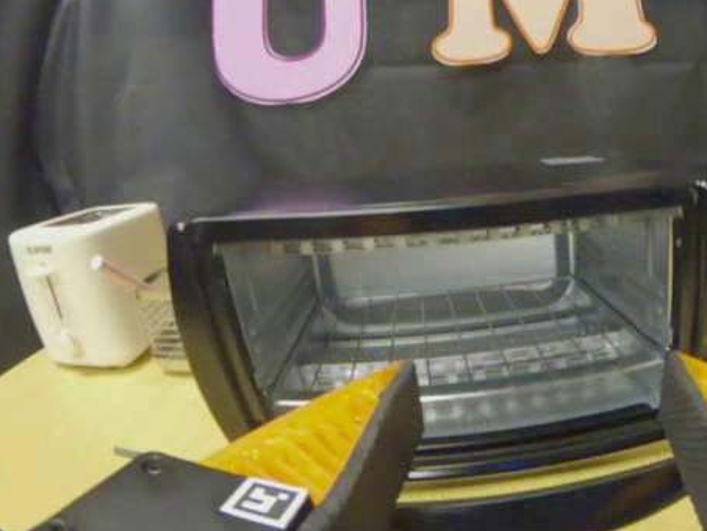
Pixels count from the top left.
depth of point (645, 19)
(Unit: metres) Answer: I'd estimate 0.597 m.
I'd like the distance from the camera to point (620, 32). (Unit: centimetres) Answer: Maybe 61.2 cm.
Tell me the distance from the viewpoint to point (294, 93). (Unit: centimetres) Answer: 75.0 cm or so.
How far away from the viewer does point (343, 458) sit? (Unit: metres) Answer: Close to 0.109 m.
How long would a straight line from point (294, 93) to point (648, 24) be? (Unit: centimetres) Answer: I get 56.9 cm.
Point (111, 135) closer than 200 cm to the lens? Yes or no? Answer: yes
